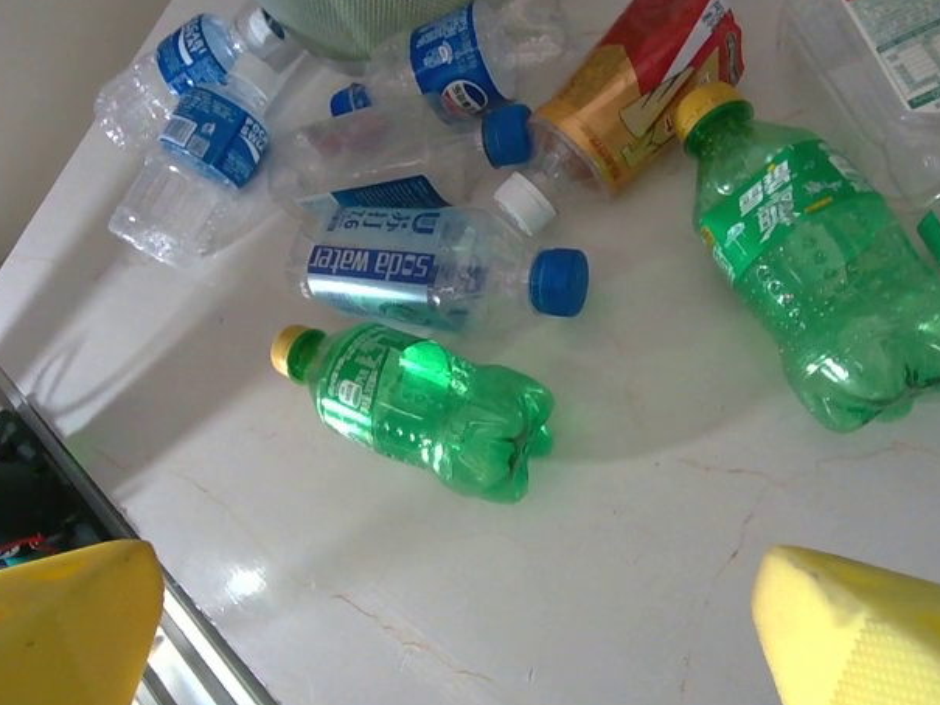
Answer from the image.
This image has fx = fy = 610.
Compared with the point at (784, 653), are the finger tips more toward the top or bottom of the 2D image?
Top.
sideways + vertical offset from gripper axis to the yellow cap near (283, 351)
9.4 centimeters to the left, 7.6 centimeters down.
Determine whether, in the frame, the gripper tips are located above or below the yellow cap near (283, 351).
Below.
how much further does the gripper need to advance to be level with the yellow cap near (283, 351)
About 22.9 centimeters.
